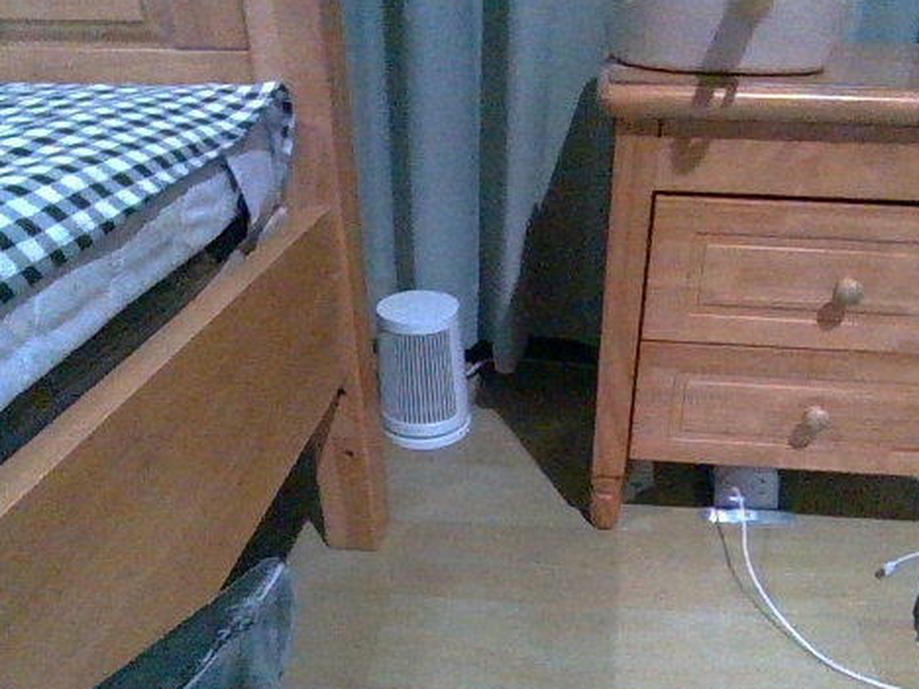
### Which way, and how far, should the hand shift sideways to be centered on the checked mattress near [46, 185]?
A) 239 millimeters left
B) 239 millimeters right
A

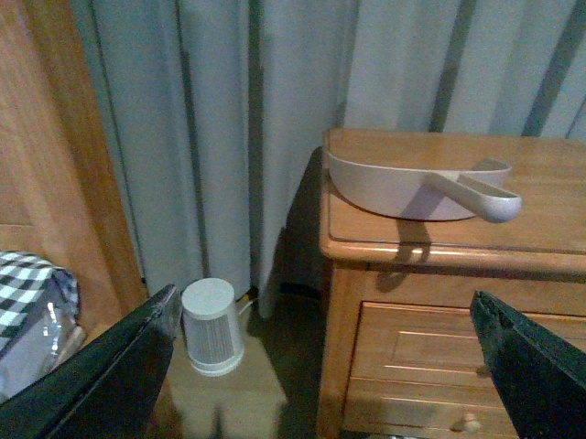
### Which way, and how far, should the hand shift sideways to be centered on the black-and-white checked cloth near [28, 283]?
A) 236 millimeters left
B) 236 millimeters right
A

